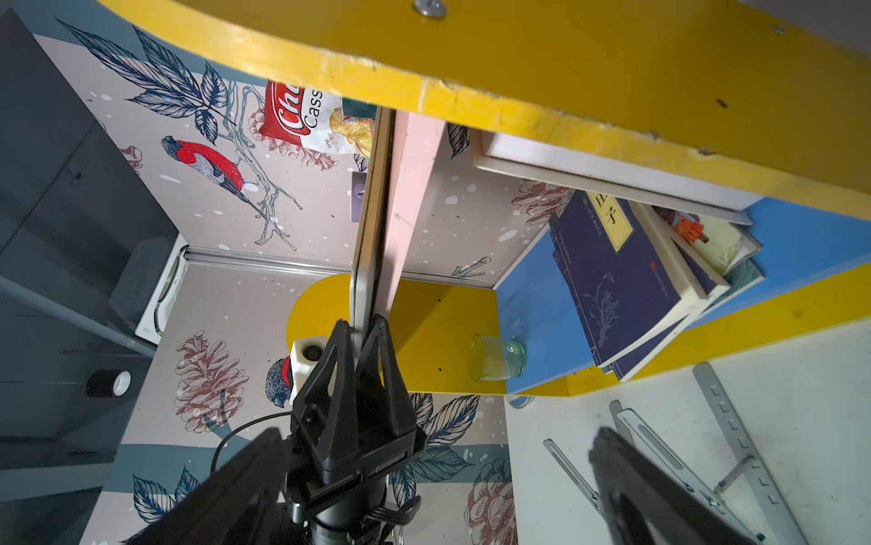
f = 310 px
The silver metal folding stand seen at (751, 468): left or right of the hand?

right

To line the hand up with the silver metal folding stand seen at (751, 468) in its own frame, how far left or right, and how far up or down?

right by 33.1 cm and down by 23.2 cm

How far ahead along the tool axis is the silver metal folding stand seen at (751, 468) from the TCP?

roughly 14.2 cm

